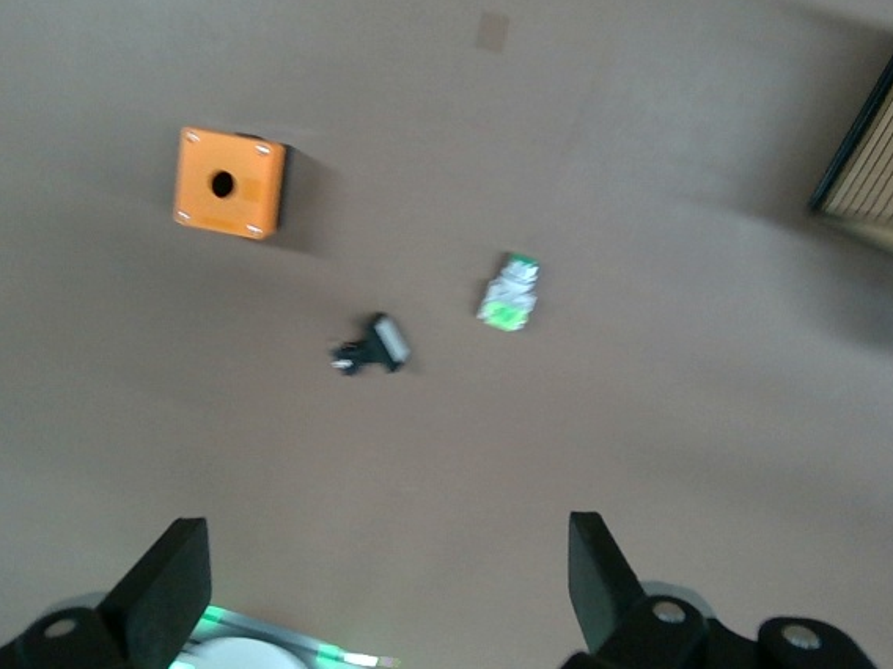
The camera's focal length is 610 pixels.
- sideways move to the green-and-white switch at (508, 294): Right by 7.7 cm.
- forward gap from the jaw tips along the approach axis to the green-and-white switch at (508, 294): 36.9 cm.
